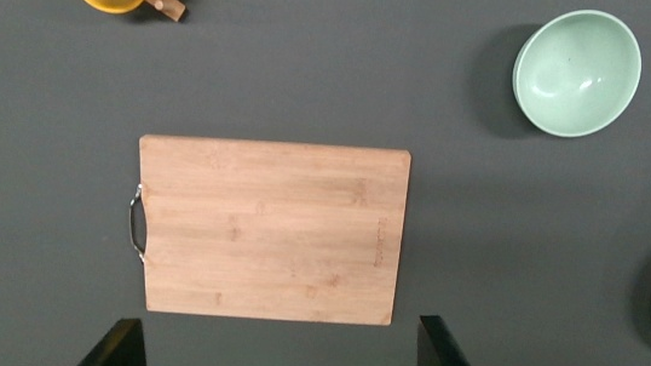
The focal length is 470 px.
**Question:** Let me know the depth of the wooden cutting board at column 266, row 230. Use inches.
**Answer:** 23.6 inches

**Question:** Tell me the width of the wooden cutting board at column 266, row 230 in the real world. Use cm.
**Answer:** 32.7 centimeters

